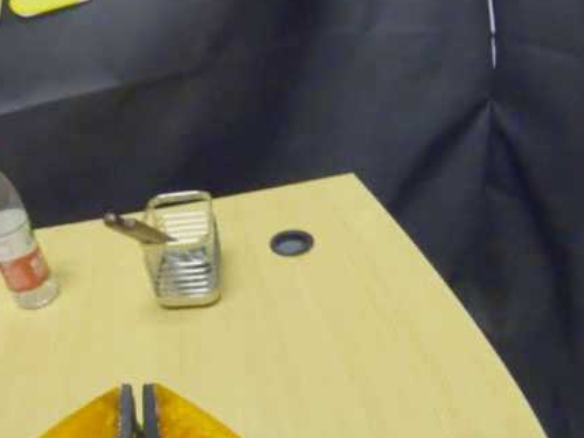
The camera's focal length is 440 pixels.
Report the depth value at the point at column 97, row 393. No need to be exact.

~351 millimeters

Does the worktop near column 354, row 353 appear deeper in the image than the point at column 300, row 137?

no

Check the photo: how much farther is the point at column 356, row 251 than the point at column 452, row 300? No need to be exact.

~98 millimeters

